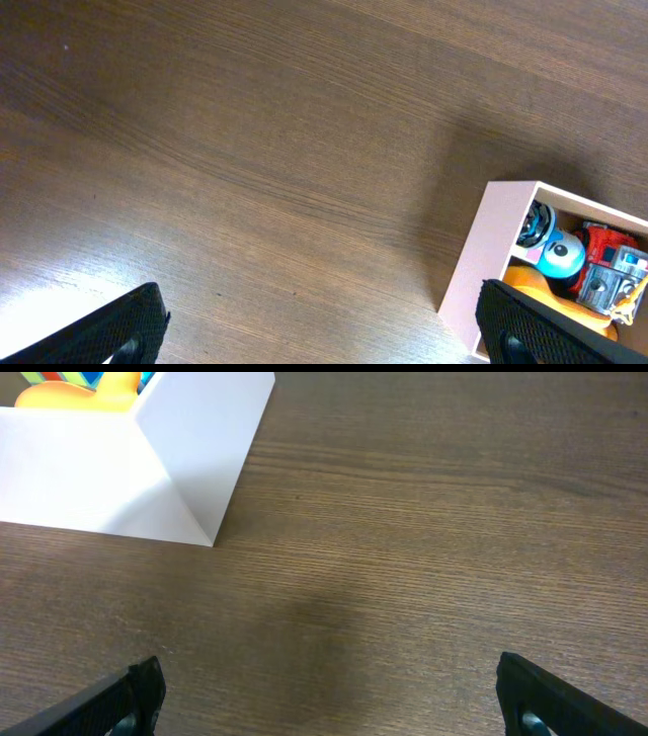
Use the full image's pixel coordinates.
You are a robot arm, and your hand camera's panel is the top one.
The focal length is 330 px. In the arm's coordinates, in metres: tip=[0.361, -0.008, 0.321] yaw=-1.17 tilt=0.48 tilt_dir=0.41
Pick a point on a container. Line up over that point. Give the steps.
Container: at (486, 252)
Where the gripper would land: (325, 216)
Gap right in the picture ~ 0.181 m
Gap up in the picture ~ -0.035 m
Picture right, in the arm's axes = (cos(yaw), sin(yaw)) = (cos(-1.17), sin(-1.17)) = (0.390, -0.921)
Picture up, in the arm's axes = (-sin(yaw), cos(yaw)) = (0.921, 0.390)
Move = gap right * picture right + gap up * picture up = 0.181 * (0.390, -0.921) + (-0.035) * (0.921, 0.390) = (0.038, -0.180) m
Goal = tip + move = (0.361, -0.008) + (0.038, -0.180) = (0.399, -0.188) m
Distance to move = sqrt(0.038**2 + (-0.180)**2) = 0.184 m
Lined up already (within 0.02 m)? 0.184 >= 0.02, so no
